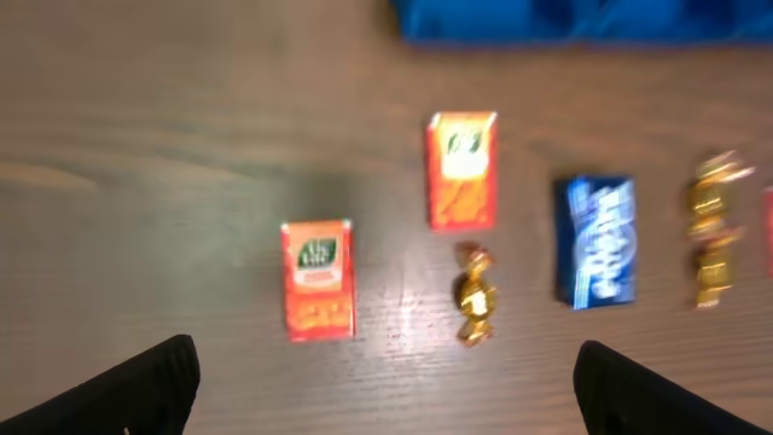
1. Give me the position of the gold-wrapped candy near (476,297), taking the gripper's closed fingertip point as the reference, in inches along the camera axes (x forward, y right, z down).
(5.4, 2.3, 0.4)
